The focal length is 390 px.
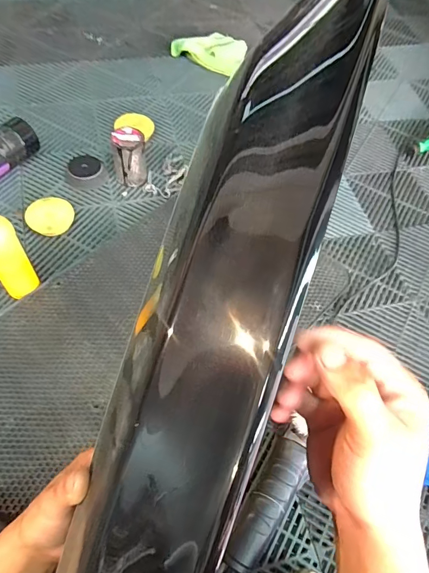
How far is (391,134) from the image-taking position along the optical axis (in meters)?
1.170

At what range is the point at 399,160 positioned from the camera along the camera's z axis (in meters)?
1.113

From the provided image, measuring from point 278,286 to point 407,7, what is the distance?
180.9cm

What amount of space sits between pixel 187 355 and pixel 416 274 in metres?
0.825

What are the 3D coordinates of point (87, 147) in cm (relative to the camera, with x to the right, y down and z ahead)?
(-31.9, -33.2, 104.0)

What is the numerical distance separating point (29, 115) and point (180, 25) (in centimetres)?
67.0

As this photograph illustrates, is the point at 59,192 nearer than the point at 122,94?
Yes

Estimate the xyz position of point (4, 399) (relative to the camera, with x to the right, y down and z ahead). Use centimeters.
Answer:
(-35.9, 19.7, 63.8)

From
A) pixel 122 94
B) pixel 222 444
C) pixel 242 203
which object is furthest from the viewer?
pixel 122 94

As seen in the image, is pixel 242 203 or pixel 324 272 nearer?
pixel 242 203

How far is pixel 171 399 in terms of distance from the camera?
20.9cm

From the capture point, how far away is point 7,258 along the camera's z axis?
2.264 feet

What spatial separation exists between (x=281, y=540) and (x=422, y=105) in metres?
1.281

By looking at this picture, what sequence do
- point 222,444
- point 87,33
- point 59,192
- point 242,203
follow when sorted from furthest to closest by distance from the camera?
1. point 87,33
2. point 59,192
3. point 242,203
4. point 222,444

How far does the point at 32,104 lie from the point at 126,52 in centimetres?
41.5

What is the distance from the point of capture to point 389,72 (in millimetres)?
1339

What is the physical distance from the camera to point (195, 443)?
7.84 inches

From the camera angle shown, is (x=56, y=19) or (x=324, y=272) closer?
(x=324, y=272)

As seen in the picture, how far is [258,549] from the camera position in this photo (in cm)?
50.1

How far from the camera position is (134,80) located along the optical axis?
123.4 cm

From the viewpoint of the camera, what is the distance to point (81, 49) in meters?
1.341

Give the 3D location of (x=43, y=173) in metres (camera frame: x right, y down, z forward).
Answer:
(-0.408, -0.255, 0.981)

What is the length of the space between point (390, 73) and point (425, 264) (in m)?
0.741
